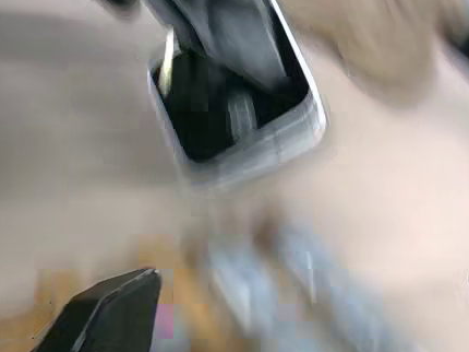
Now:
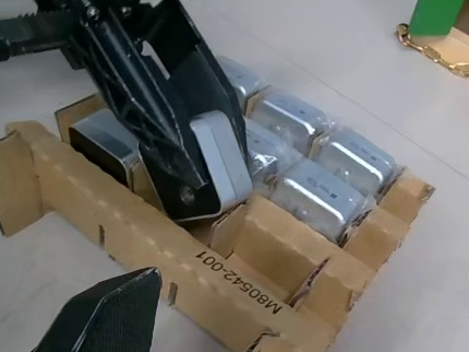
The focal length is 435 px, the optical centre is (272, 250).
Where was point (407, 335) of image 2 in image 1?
out of view
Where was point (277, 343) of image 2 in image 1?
out of view
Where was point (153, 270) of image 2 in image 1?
on the gripper
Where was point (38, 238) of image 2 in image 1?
out of view
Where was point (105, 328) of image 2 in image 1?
on the gripper
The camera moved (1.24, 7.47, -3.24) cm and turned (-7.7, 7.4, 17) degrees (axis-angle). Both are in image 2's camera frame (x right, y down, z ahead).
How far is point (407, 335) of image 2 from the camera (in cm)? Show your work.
Same point in image 1: out of view, so can't triangulate
Depth by eye ≈ 24.2 cm
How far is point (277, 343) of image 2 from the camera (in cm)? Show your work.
Same point in image 1: out of view, so can't triangulate
Depth by eye ≈ 17.9 cm
